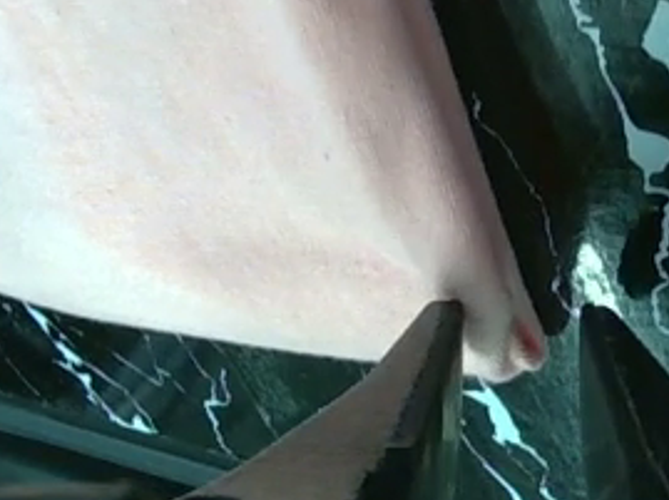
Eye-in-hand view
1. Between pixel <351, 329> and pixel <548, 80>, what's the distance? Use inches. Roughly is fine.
~2 inches
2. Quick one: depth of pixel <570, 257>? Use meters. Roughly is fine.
~0.15 meters
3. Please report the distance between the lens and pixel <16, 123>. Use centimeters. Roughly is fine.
~19 centimeters
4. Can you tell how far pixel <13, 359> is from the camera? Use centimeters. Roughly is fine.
~34 centimeters
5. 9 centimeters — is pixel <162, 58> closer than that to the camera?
no
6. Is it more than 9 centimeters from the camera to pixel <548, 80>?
yes
